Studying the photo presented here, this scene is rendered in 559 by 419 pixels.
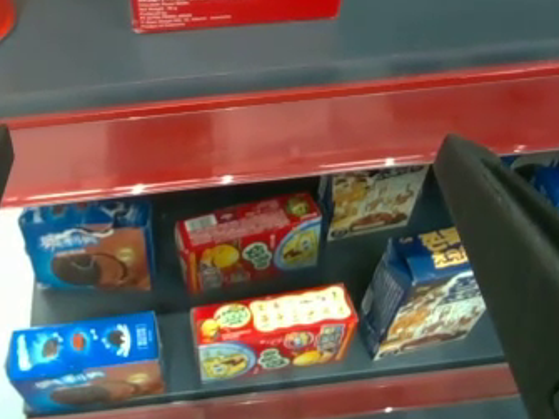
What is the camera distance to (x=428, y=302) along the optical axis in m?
0.511

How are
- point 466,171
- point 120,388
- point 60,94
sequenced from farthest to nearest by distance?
point 120,388, point 60,94, point 466,171

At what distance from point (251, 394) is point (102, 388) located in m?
0.146

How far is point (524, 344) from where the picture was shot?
10.3 cm

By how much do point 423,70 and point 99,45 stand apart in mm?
146

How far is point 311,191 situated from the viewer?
60.8 centimetres

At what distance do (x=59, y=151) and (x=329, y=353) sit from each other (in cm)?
39.5

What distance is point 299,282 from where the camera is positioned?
617 mm

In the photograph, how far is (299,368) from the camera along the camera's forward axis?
560 millimetres

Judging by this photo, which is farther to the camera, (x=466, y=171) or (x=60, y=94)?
(x=60, y=94)

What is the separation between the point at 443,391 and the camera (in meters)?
0.607

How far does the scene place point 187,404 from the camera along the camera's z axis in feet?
1.758

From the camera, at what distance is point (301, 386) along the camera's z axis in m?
0.556

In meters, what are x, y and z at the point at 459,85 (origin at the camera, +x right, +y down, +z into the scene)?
(0.076, -0.053, 0.247)

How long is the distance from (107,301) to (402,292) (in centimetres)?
30.7

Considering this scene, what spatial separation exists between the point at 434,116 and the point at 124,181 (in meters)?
0.139

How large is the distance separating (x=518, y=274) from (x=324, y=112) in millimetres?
147

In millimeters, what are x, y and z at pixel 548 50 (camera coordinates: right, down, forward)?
(117, -71, 262)

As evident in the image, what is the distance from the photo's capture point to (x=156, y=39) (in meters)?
0.245

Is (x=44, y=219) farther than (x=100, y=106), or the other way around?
(x=44, y=219)

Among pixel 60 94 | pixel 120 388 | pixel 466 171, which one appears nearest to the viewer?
pixel 466 171

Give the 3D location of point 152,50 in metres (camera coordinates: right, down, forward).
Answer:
(-0.058, -0.073, 0.240)

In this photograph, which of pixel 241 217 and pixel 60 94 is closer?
pixel 60 94
